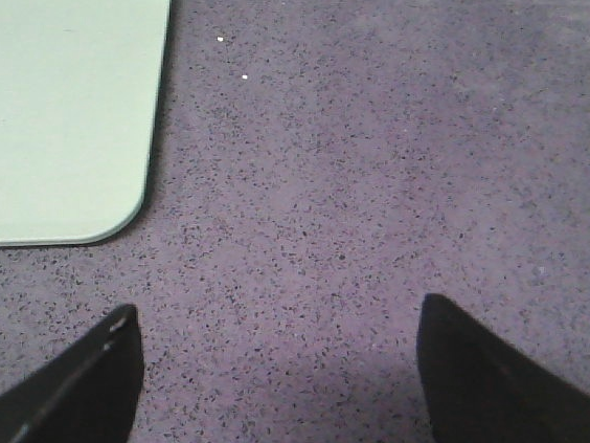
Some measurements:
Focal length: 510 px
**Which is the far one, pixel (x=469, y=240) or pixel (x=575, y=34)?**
pixel (x=575, y=34)

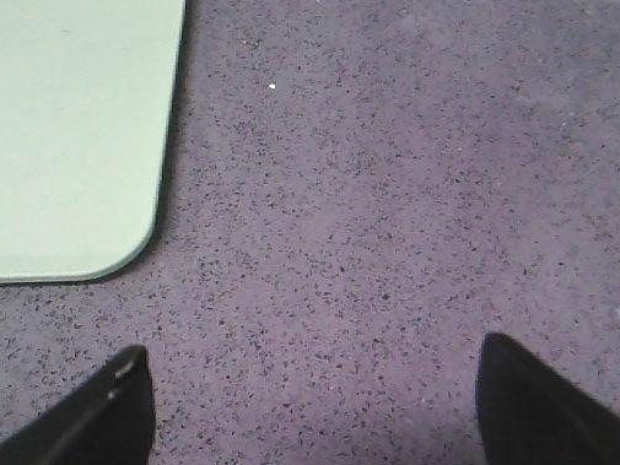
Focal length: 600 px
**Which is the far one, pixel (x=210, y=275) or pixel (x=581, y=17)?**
pixel (x=581, y=17)

